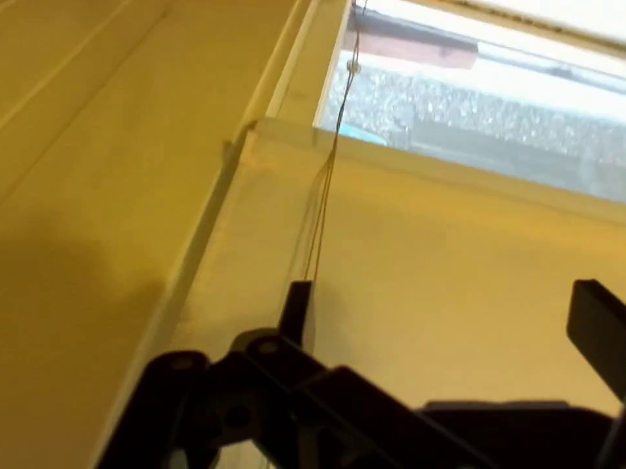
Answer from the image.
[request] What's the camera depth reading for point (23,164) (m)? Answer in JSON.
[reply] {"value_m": 0.355}
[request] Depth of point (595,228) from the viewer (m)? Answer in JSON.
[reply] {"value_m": 0.316}
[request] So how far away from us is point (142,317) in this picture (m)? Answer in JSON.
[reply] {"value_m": 0.290}
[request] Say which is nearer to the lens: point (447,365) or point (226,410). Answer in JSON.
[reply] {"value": "point (226,410)"}
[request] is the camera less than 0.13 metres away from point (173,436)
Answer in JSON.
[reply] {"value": true}
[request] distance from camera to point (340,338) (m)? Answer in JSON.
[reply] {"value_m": 0.269}
